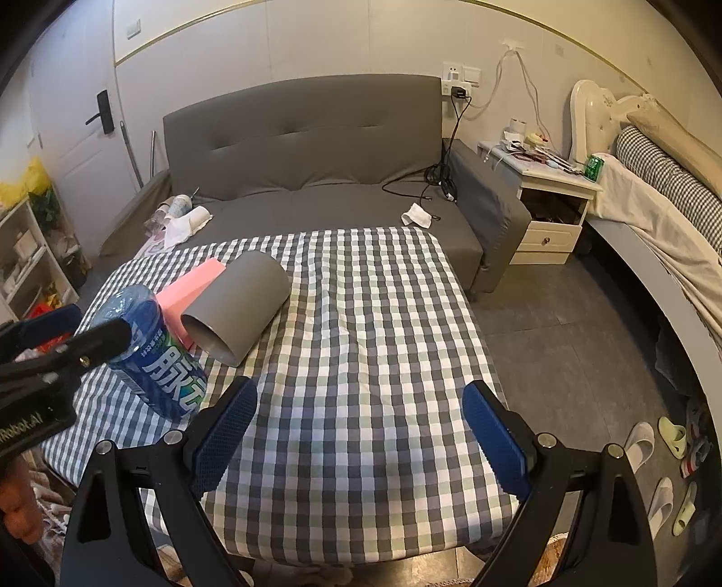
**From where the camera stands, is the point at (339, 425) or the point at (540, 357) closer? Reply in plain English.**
I'd say the point at (339, 425).

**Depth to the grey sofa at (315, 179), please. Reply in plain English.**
Roughly 0.998 m from the viewpoint.

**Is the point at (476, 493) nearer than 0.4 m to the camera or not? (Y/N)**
Y.

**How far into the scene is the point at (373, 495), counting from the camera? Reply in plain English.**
Its depth is about 0.166 m.

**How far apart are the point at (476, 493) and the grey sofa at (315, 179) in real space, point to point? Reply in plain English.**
I get 1.075 m.

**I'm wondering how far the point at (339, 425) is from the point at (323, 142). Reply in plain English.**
It comes to 1.002 m.

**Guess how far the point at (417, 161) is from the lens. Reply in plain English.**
Depth: 0.968 m.

